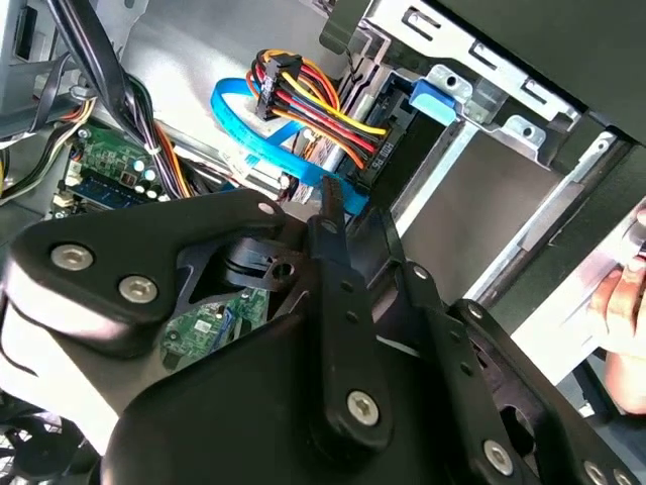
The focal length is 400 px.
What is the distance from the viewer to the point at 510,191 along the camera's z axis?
0.21 m

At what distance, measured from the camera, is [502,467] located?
6.7 cm

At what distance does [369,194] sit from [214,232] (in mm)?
84

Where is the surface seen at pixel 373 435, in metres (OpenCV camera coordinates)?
(0.008, 0.031, 0.063)

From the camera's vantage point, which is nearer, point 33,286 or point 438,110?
point 33,286

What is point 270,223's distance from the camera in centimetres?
10.7

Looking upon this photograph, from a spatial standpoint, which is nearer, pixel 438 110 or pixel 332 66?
pixel 438 110

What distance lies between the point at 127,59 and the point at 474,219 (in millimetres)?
256

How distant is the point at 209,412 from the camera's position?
0.06 metres

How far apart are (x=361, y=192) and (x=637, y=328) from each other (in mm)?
330

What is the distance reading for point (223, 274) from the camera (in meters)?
0.11

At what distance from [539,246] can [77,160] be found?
302 mm

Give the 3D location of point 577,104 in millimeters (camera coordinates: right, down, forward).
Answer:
(86, -45, 133)

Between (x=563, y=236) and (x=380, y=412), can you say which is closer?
(x=380, y=412)

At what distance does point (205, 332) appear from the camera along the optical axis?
1.207 feet

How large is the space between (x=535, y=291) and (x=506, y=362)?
2.57 inches

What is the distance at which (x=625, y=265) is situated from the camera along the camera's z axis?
0.35m

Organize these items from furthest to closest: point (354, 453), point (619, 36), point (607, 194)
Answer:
point (607, 194)
point (619, 36)
point (354, 453)

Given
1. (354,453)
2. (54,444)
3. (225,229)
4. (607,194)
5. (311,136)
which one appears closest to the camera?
(354,453)

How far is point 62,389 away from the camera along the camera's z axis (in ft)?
0.22

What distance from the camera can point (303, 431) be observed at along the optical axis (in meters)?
0.07

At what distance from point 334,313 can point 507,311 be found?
0.367 ft

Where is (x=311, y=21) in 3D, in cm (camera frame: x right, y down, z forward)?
(-0.7, -14.7, 26.9)
